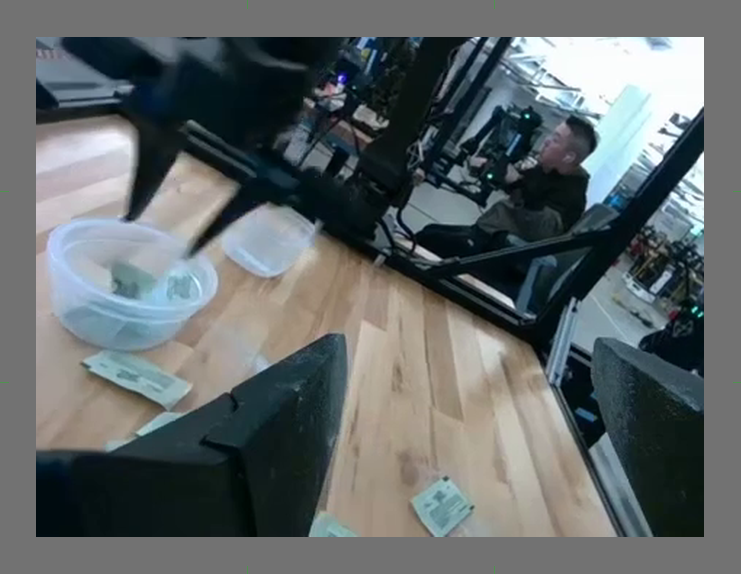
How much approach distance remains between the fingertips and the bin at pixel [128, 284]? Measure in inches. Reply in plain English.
8.4 in along the approach axis.
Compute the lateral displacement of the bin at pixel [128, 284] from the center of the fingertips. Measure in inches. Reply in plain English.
Estimate: 9.0 in left.
